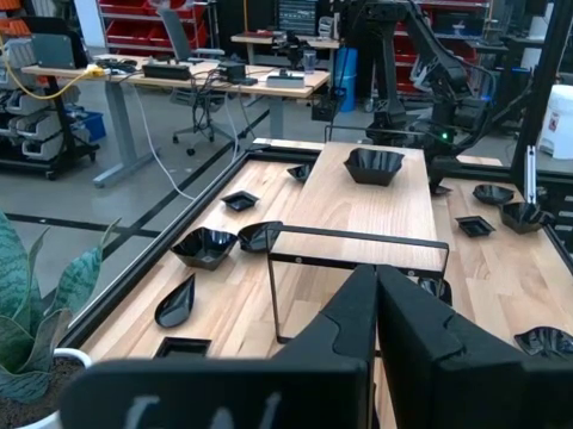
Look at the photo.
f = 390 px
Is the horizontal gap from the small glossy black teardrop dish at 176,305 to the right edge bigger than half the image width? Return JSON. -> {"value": "yes"}
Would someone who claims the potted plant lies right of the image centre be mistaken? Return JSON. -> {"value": "yes"}
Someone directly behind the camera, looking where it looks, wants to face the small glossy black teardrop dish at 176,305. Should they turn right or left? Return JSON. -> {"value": "left"}
